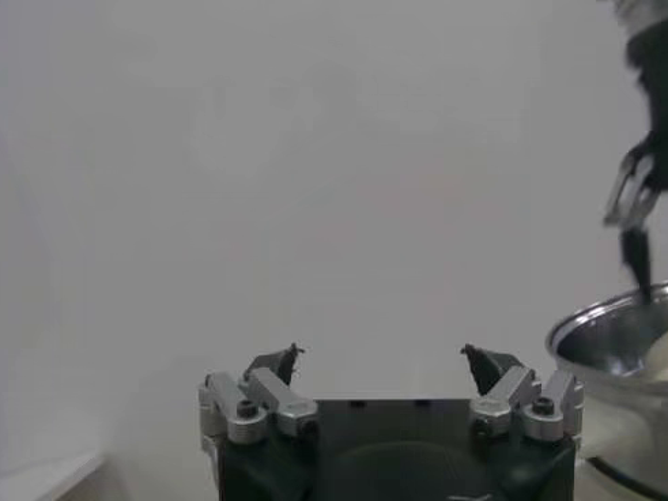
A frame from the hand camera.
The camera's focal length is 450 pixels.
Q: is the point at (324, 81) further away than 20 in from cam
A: Yes
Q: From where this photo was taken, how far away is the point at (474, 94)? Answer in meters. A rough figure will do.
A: 0.65 m
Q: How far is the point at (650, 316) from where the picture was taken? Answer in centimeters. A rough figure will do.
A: 39 cm
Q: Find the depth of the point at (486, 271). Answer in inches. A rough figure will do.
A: 26 in
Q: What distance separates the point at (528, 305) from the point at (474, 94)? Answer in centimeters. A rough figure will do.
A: 32 cm
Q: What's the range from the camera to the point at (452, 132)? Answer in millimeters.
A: 658 mm
